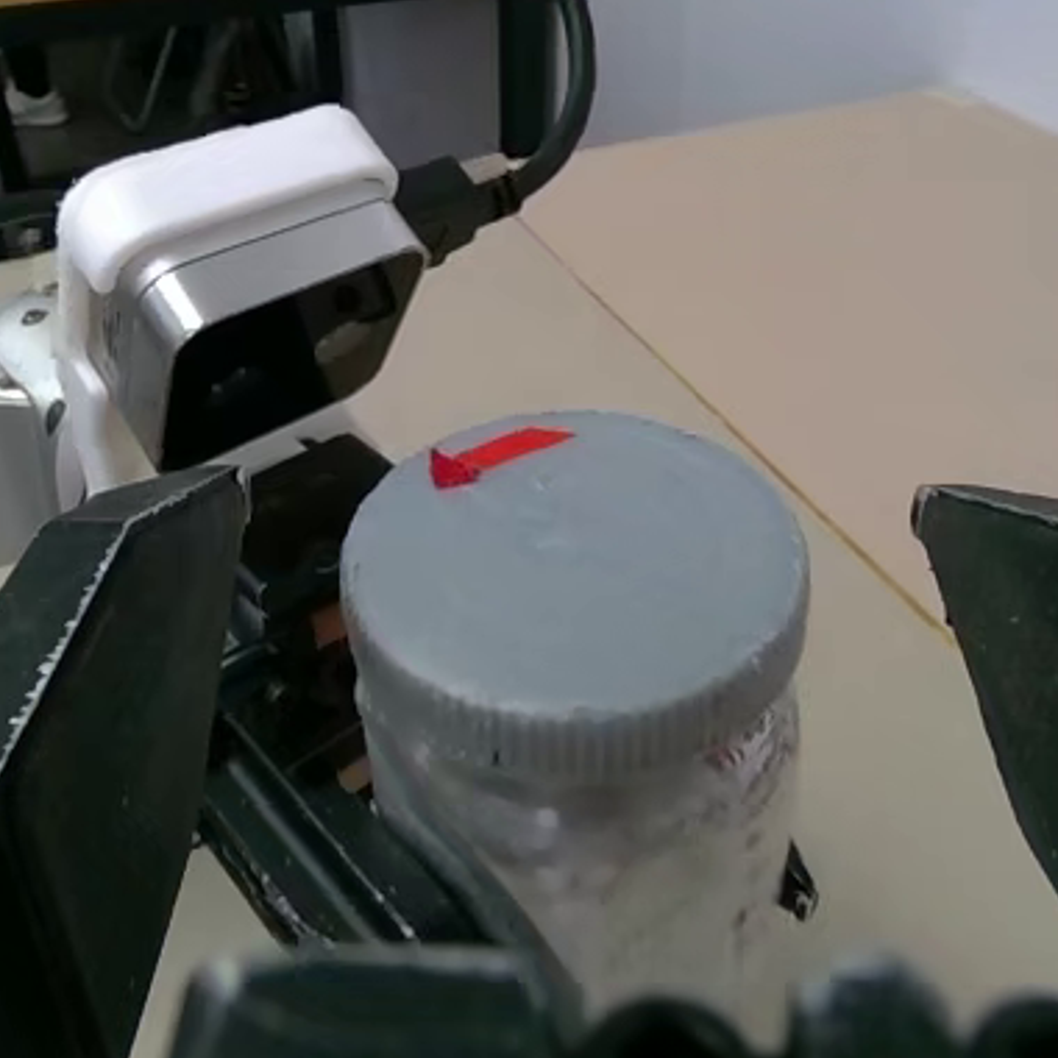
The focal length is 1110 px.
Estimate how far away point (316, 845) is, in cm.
12.3
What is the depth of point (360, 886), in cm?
11.6
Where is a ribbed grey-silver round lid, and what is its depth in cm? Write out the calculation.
Pixel: (583, 613)
Endpoints: (343, 595), (806, 595)
Apparent size = 806 − 343 = 463 px
Physical size ≈ 4.4 cm
Distance = focal length × physical size / apparent size = 1110 × 4.4 / 463 = 10.5 cm
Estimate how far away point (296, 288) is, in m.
0.139
